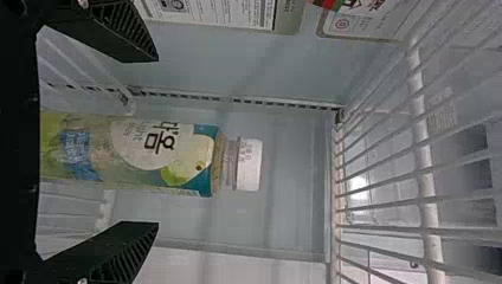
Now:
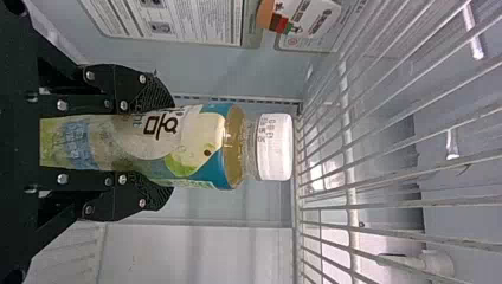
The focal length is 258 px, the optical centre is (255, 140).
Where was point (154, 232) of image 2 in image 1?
[158, 255]
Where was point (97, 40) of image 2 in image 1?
hidden
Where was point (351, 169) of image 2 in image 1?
[430, 206]
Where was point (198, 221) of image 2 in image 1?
[210, 245]
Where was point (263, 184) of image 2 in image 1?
[290, 204]
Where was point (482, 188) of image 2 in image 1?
out of view
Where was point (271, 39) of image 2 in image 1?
[314, 20]
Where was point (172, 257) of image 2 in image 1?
out of view
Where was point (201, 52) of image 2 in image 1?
[223, 39]
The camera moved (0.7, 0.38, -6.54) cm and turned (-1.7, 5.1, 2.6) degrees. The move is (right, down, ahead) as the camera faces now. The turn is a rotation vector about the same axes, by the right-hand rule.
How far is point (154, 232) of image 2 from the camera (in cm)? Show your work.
In image 1: (158, 255)
Lens distortion: small
With the camera's turn undone = (158, 255) rotated by (1.7, -5.1, -2.6) degrees = (138, 255)
Shift in y = 255 - 232 = 23 px
Pixels from centre = 255 - 140 = 115 px
Depth = (focal length * move down - pixels from centre * move ahead) / shift = (258 * 0.38 - 115 * (-6.54)) / 23 = (98.04 - (-752.1)) / 23 = 850.14 / 23 = 37.0 cm
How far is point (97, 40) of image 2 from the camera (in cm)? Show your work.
In image 1: hidden, so can't triangulate
Estimated depth ~ 27.2 cm
